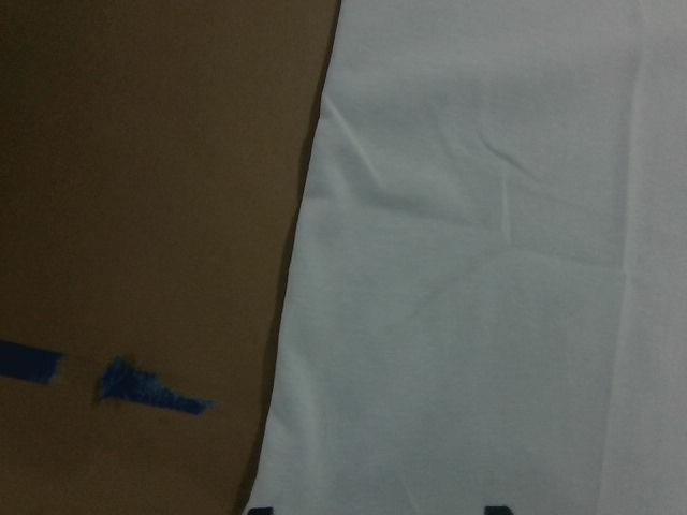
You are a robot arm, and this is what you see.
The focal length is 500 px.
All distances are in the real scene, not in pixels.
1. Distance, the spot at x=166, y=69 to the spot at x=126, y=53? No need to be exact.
14 mm
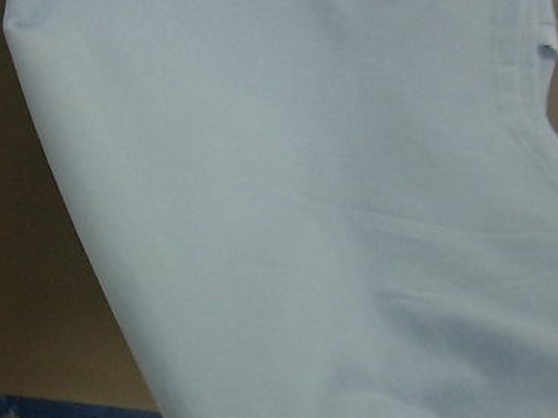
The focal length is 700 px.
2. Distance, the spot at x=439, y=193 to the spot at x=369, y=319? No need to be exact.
89 mm
